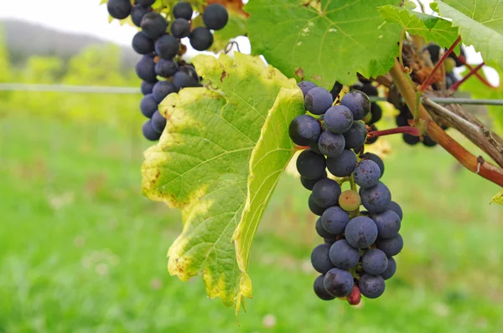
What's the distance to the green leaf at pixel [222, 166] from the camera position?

The camera's distance to the green leaf at pixel [222, 166] comes out to 39cm.

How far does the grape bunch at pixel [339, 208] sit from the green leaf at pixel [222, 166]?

Between the green leaf at pixel [222, 166] and the grape bunch at pixel [339, 208], the distance is 6cm.

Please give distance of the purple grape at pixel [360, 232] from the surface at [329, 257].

Measured point to point, the purple grape at pixel [360, 232] and the surface at [329, 257] are 2cm apart.

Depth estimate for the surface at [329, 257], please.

From where the picture was taken, the surface at [329, 257] is about 38cm away.

